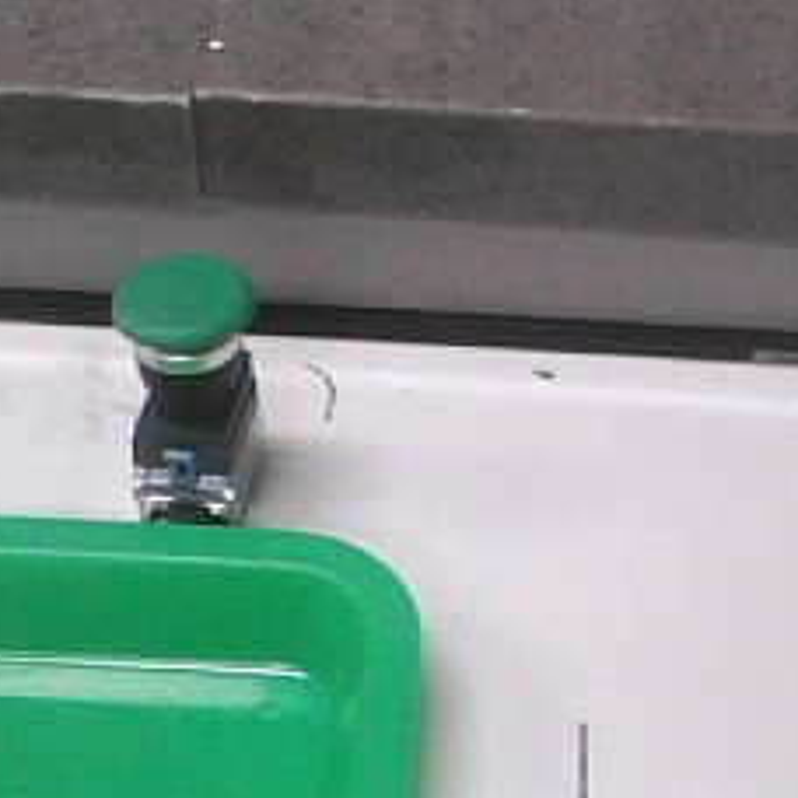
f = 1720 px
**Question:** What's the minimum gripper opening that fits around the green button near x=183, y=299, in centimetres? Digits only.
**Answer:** 3.7

